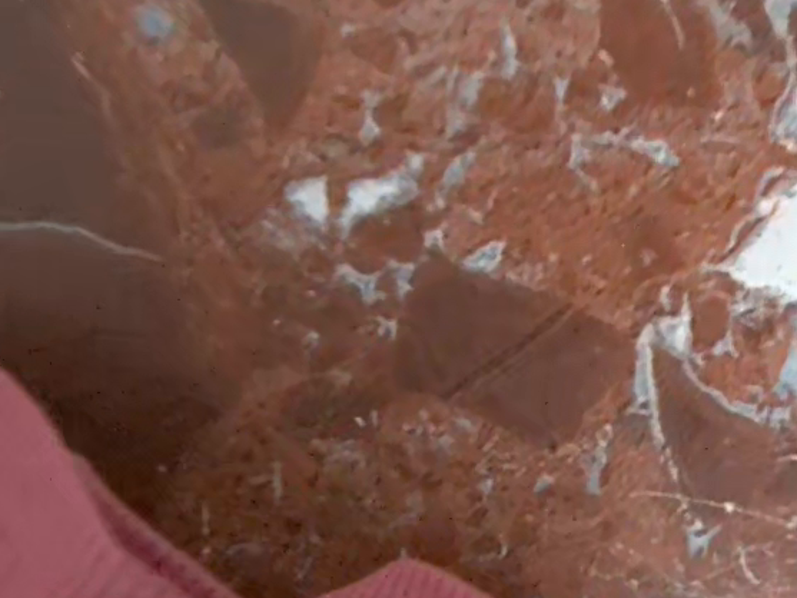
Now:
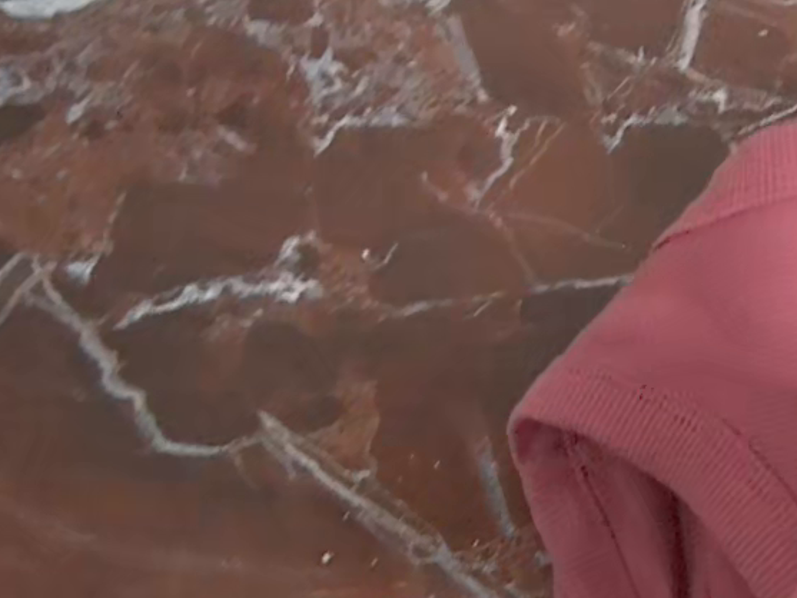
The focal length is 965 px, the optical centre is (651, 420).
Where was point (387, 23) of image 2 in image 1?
out of view
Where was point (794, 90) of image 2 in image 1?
out of view
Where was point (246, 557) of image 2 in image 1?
out of view
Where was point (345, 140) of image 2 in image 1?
out of view
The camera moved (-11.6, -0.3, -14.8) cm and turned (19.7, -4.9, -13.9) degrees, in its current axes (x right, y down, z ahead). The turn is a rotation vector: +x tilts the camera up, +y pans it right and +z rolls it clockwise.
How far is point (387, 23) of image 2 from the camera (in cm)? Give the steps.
In image 1: out of view, so can't triangulate
Depth: about 31.0 cm
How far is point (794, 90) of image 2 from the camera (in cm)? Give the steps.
In image 1: out of view, so can't triangulate
Depth: about 32.4 cm
